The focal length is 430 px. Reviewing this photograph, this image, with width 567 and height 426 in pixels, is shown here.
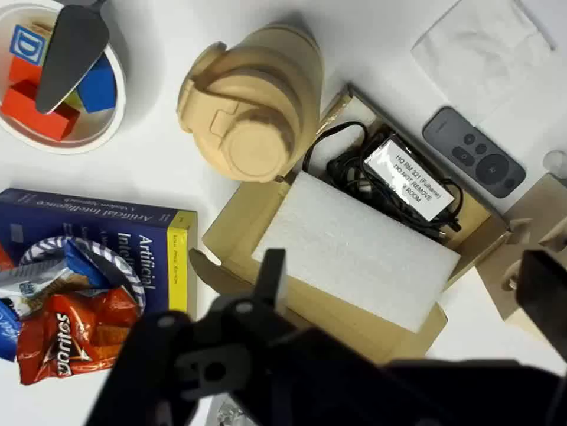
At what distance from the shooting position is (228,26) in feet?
1.546

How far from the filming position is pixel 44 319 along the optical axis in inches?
19.59

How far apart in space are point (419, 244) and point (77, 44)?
0.402m

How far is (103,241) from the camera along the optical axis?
53.6 cm

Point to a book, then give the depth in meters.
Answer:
(80,219), 0.533 meters

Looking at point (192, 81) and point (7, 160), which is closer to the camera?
point (192, 81)

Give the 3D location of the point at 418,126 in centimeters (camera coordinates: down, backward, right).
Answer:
(-10.1, -49.7, 15.8)

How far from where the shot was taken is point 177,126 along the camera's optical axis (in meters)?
0.527

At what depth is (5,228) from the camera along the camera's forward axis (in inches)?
21.63

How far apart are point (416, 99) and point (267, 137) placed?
29.4 centimetres

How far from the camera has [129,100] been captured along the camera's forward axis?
0.519 meters

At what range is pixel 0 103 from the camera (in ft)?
1.587

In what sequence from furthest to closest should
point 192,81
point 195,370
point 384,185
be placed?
point 384,185
point 192,81
point 195,370

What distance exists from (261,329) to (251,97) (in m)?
0.185

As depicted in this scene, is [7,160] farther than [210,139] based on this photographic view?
Yes

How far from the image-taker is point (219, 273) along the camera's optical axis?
0.480 metres

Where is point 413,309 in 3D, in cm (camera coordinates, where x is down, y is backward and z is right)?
(11.3, -49.6, 15.2)
